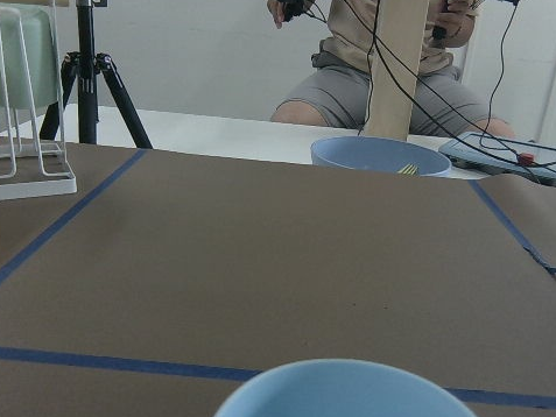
Operator: Relative to the camera, is the point at column 542, row 50 nearer than the point at column 41, row 278?
Robot: no
Operator: Range to the point at column 324, row 345? Give it in cm.
Robot: 32.2 cm
Operator: how far between the point at column 333, row 223 and the point at column 41, row 278
Give it in cm.
Robot: 24.8 cm
Operator: The point at column 508, row 153 closer than the point at column 544, row 90?
Robot: yes
Operator: For this image, determine the depth of the point at column 500, row 188. Give it in cm.
Robot: 62.0 cm
Operator: Under 88 cm from the camera, the point at column 333, row 223?
Robot: yes
